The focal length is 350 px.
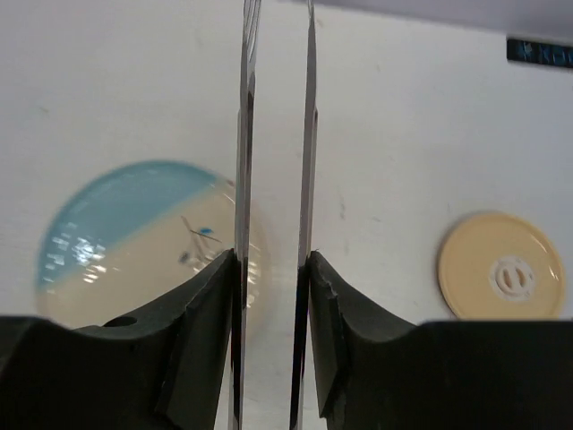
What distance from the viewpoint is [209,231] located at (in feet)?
1.077

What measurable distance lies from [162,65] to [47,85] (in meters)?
0.120

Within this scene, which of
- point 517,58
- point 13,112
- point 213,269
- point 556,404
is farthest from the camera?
point 517,58

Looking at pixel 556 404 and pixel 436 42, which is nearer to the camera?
pixel 556 404

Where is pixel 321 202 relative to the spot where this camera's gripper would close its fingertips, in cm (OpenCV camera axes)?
(4.1, -3.4, 19.5)

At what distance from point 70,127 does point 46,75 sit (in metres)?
0.067

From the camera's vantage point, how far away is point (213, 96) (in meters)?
0.365

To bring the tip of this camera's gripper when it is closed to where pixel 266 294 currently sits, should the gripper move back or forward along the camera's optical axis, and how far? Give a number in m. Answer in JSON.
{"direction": "forward", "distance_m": 0.170}

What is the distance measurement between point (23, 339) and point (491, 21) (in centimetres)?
48.5

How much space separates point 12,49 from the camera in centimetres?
37.0

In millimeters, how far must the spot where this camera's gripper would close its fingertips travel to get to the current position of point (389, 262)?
213

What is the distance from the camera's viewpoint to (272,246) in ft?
1.097

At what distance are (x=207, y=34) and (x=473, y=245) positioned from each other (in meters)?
0.351

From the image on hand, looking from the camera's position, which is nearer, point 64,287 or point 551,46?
point 64,287

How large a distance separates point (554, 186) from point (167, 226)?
0.388 meters

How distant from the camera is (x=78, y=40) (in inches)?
14.74

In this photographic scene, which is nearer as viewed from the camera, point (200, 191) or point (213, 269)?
point (213, 269)

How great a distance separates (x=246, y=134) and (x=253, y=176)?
46mm

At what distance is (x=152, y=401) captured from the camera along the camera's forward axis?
6.3cm

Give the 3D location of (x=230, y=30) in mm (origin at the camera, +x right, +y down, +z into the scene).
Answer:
(-62, -208, 382)

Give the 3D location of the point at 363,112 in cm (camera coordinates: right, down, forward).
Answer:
(8.0, -11.3, 36.6)

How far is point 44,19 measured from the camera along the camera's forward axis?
1.242 ft

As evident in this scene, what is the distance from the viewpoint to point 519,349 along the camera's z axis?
0.106 ft

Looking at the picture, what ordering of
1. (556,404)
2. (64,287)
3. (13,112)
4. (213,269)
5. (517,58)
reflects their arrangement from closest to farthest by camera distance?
(556,404) → (213,269) → (64,287) → (13,112) → (517,58)

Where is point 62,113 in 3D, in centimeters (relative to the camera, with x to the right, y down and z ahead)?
(-23.1, -11.0, 35.7)

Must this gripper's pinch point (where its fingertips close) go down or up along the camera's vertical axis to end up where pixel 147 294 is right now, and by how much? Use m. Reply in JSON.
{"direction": "down", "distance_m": 0.050}

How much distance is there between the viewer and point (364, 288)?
329 millimetres
